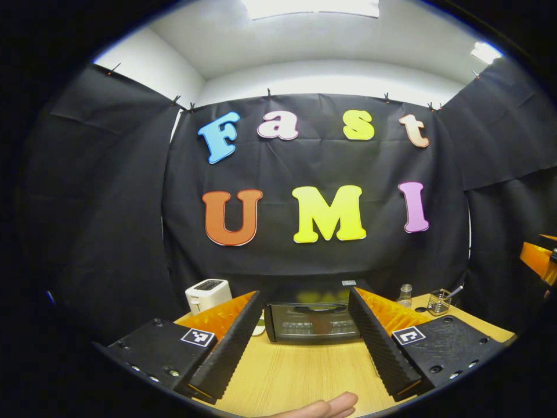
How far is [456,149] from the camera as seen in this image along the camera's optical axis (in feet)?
2.179

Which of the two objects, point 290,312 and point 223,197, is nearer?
point 290,312

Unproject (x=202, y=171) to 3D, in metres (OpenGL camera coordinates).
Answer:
(-0.408, 0.221, -0.906)

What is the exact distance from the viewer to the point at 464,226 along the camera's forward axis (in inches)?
24.24

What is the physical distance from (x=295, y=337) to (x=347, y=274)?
406mm

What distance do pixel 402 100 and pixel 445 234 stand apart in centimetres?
105.4

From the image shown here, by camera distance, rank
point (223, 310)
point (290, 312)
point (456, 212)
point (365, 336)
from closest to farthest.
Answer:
point (365, 336), point (223, 310), point (290, 312), point (456, 212)

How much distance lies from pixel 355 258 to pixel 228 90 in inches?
63.55

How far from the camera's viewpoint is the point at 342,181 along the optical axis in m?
0.826

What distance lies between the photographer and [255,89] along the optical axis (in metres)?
1.150

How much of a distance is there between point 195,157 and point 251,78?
958 millimetres

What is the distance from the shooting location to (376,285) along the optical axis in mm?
693

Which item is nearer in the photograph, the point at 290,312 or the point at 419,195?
the point at 290,312

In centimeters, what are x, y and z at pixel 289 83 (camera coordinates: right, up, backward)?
(3.4, 104.6, -106.7)

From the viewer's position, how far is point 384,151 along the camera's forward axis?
0.794 metres

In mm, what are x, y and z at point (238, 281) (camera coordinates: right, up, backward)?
(-194, -369, -776)

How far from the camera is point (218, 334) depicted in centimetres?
7.5

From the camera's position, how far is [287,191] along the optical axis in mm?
853

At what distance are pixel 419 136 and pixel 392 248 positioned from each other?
0.746 m

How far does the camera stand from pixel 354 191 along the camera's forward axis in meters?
0.797

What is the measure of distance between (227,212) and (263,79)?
124.3 centimetres

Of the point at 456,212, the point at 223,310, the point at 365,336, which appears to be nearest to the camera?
the point at 365,336

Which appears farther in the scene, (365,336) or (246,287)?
(246,287)
